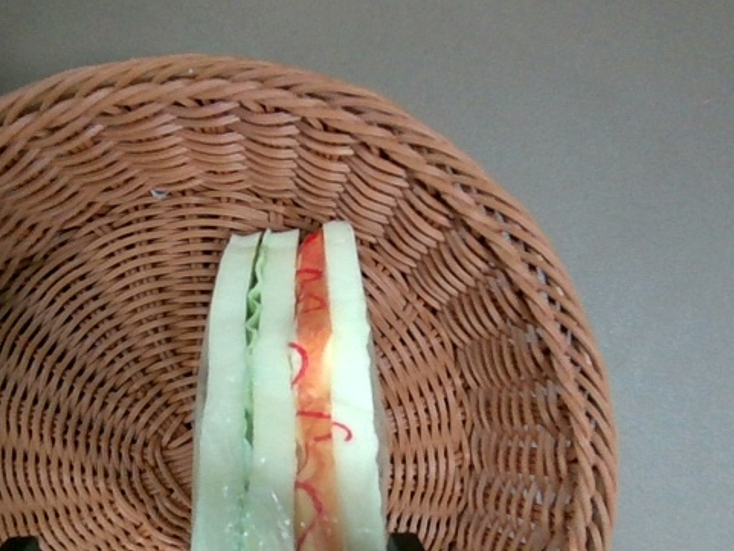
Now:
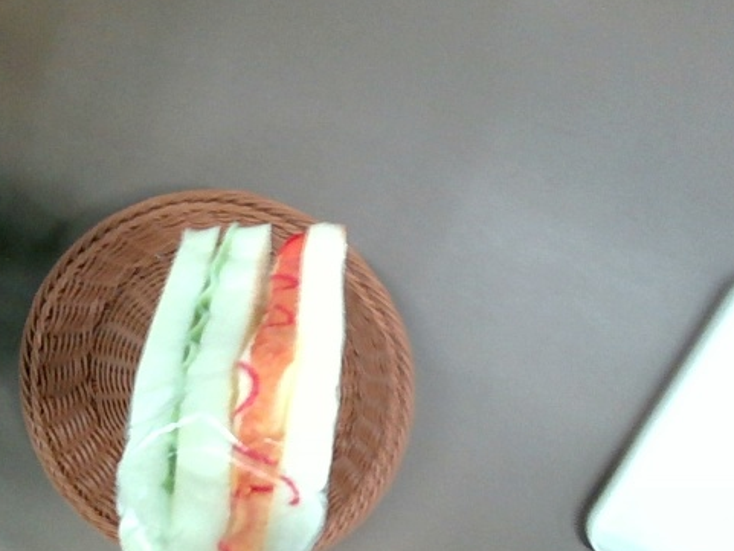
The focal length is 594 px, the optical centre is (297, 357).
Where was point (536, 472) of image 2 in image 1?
out of view
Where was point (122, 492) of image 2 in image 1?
moved
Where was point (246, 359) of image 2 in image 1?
moved
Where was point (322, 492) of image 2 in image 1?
moved
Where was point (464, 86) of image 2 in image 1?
out of view
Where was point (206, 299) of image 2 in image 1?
moved
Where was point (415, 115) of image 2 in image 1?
[698, 75]
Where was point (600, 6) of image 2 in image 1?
out of view
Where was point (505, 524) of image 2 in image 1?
out of view
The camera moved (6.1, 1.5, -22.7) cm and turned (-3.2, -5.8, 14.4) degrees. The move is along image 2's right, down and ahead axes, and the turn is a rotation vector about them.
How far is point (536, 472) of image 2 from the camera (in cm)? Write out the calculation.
Same point in image 1: out of view, so can't triangulate
Estimated depth ≈ 49.4 cm
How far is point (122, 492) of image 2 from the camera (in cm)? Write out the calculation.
Same point in image 1: it moved, so can't triangulate
Estimated depth ≈ 12.8 cm
